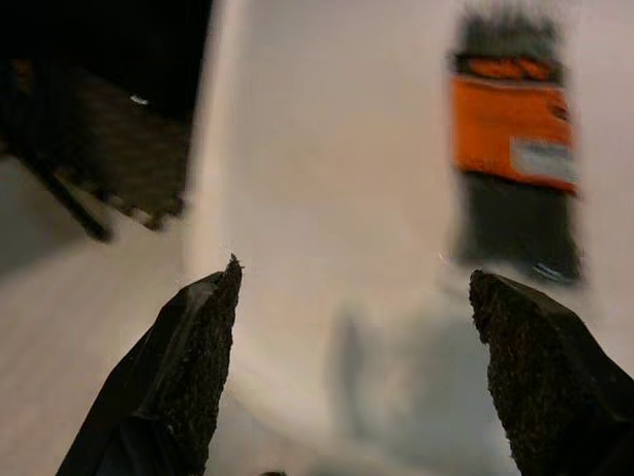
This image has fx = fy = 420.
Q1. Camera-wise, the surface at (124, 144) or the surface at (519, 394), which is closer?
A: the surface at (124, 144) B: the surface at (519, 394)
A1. B

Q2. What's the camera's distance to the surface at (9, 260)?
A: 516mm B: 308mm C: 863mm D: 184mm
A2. C

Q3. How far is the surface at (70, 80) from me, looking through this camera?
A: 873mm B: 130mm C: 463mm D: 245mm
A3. A

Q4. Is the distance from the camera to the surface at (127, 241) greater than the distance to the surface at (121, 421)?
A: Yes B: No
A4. A

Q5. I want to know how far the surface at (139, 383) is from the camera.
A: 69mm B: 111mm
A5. A

